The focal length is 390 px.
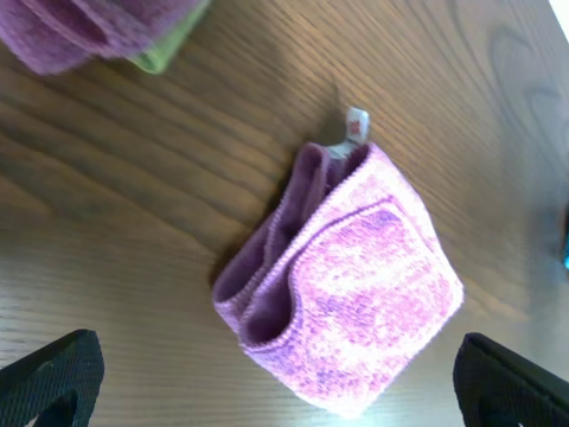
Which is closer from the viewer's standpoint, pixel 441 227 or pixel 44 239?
pixel 44 239

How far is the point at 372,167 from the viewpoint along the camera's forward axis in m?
0.185

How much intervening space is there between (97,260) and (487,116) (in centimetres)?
36.1

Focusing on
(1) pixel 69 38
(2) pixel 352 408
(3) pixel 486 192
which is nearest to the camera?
(1) pixel 69 38

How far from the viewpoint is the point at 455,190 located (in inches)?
13.76

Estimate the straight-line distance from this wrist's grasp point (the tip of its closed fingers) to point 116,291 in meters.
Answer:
0.104

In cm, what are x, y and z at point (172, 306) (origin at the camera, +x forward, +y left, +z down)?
(18.8, 5.5, 4.6)

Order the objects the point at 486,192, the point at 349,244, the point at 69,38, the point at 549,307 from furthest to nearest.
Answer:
the point at 549,307 → the point at 486,192 → the point at 349,244 → the point at 69,38

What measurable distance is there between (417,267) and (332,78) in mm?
123

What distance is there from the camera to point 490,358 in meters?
0.081

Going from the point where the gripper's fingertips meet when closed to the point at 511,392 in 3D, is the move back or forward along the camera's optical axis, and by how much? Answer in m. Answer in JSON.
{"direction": "back", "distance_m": 0.022}

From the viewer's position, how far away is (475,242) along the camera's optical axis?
0.390 meters

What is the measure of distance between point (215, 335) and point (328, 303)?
6.4cm

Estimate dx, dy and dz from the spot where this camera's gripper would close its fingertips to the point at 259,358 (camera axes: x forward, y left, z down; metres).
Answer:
(0.080, 0.008, 0.032)

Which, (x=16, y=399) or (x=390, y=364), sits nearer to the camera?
(x=16, y=399)

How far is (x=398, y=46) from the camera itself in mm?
271

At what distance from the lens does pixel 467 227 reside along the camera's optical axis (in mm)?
374

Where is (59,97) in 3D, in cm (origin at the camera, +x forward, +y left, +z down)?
(14.6, 8.7, -4.5)

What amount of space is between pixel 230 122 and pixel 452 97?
21.8 centimetres

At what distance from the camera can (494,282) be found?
1.425 ft

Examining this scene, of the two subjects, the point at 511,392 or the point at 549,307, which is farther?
the point at 549,307

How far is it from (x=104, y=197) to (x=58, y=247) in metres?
0.027

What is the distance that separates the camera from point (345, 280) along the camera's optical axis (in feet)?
0.677

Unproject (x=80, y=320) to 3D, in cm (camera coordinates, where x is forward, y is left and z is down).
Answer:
(16.2, 8.8, 4.6)

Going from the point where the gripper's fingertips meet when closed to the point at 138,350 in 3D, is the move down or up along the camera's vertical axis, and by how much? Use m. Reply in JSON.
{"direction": "down", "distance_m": 0.031}

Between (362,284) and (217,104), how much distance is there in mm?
121

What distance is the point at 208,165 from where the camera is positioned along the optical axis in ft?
0.624
